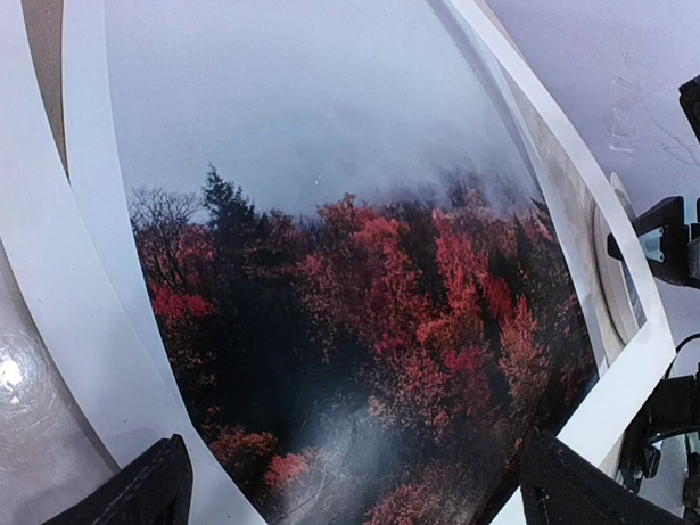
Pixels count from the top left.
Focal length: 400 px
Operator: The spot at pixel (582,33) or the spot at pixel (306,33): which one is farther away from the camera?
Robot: spot at pixel (582,33)
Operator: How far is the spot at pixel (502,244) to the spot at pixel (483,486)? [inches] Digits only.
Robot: 5
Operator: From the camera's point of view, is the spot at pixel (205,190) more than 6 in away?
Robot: No.
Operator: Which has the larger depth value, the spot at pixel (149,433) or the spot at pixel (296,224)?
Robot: spot at pixel (296,224)
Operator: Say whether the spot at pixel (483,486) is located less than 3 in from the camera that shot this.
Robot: No.
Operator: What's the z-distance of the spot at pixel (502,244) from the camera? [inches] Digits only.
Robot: 9
